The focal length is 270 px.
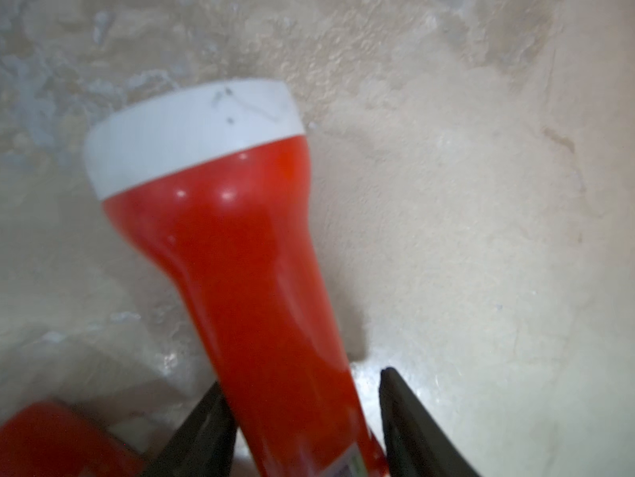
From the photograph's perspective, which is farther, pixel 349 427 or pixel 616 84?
pixel 616 84

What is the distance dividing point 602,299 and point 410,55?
13.3 cm

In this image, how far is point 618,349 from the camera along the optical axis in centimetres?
12.8

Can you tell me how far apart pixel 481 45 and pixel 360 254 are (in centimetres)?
8.7

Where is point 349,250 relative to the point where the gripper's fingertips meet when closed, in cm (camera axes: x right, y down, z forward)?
(1.3, -4.4, 0.2)

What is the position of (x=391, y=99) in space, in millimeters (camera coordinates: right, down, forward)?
(27, -47, 95)

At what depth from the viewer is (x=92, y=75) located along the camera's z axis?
7.8 cm

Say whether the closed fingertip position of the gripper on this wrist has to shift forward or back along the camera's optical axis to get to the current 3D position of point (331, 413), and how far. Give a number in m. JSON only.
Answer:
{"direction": "back", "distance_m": 0.023}

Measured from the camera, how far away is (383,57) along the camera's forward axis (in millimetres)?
93

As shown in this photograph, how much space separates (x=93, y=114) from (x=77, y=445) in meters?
0.09

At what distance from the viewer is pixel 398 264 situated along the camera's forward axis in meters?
0.10

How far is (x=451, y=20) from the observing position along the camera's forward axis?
0.10 meters

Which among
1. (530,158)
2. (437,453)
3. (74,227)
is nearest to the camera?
(437,453)

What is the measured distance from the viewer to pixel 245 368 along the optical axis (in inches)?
2.61

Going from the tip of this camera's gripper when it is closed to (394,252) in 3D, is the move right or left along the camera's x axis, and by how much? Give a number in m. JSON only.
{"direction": "right", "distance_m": 0.030}

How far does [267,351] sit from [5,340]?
0.287ft

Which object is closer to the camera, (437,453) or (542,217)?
(437,453)

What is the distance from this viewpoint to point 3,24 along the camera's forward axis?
0.07 metres

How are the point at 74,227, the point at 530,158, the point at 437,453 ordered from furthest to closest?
the point at 530,158
the point at 74,227
the point at 437,453

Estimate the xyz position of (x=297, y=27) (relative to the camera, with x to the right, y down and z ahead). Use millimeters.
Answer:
(-7, -66, 87)

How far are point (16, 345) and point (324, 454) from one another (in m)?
0.10

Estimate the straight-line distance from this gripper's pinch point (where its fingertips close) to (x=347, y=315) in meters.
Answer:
0.03

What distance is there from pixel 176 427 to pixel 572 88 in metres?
0.20

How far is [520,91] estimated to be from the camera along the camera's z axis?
0.10 m

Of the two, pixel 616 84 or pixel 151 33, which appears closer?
pixel 151 33

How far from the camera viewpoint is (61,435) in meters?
0.07

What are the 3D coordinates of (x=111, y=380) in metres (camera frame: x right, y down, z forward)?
(-0.069, 0.045, 0.090)
